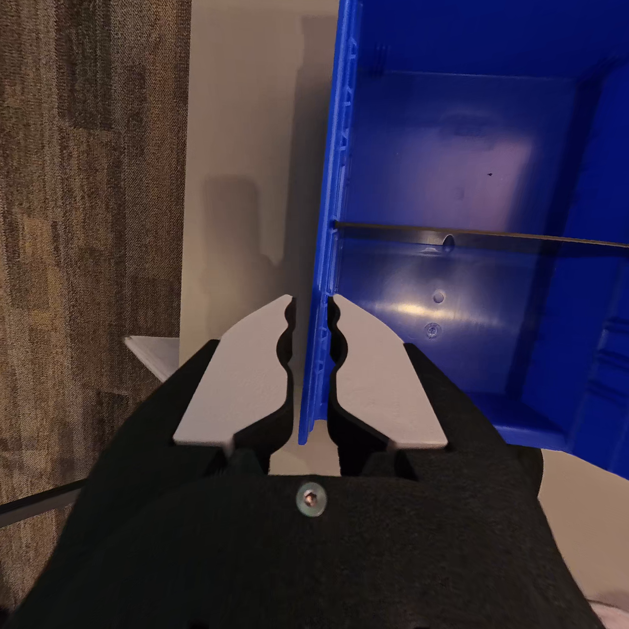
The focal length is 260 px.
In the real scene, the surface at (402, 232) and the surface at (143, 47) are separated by 124.0 cm, point to point.
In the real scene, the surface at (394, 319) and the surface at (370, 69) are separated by 20.3 cm, point to point.
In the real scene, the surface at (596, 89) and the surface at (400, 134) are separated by 14.7 cm, point to point.
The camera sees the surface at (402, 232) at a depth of 20.8 cm.
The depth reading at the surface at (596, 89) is 20.1 cm.
